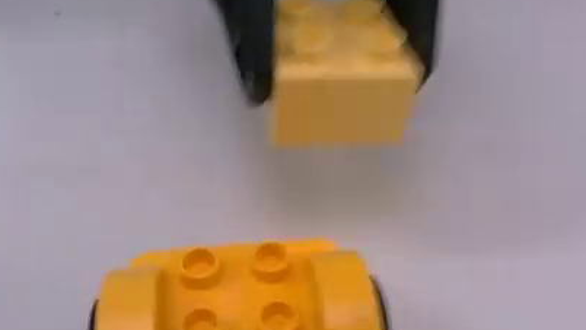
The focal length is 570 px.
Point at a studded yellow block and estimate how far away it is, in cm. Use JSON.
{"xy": [347, 67], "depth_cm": 12.5}
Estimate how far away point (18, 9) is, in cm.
24.4
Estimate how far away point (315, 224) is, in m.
0.170
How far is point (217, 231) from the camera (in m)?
0.167
